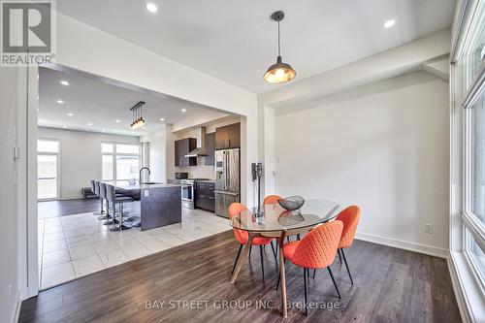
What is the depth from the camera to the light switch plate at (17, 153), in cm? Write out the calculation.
Edges: (16, 146), (16, 160)
Real size parallel to the image plane ≈ 13.1 cm
Size in pixels = 160 − 146 = 14 px
Focal length ≈ 200 px
Distance = focal length × real size ÷ size in pixels = 200 × 13.1 ÷ 14 = 187.1 cm
